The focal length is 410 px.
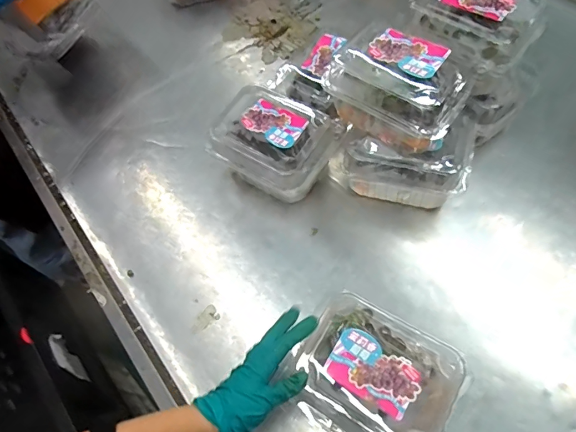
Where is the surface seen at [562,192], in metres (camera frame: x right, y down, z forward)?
(0.430, -0.037, 0.645)

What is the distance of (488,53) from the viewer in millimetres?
575

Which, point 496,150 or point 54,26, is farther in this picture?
point 54,26

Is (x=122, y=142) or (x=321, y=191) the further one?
(x=122, y=142)

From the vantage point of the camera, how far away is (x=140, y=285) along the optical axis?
2.028ft

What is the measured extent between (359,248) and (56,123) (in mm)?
664

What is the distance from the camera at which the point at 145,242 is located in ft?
2.139

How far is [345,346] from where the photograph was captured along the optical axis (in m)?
0.443

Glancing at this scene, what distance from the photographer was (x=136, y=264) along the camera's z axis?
634 millimetres

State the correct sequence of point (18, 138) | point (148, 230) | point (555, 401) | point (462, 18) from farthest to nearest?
point (18, 138), point (148, 230), point (462, 18), point (555, 401)

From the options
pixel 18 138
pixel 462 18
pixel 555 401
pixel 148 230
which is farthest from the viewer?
pixel 18 138

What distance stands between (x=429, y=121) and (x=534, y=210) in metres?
0.255

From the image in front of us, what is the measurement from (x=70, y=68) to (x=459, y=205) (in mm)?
847

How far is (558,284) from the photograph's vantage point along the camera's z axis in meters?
0.558

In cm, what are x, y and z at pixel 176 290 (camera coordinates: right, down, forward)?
(-16.4, 10.9, 60.3)

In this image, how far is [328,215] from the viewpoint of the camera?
2.156 ft

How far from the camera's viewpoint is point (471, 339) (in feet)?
1.757

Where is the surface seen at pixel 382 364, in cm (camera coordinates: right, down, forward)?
(9.9, 15.6, 43.1)

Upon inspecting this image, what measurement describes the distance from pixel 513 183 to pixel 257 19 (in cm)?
63.2

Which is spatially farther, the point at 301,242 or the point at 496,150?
the point at 496,150

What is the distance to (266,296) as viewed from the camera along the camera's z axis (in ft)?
1.954

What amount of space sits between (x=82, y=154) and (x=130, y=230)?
0.214 meters

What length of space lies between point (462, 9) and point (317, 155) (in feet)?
0.927
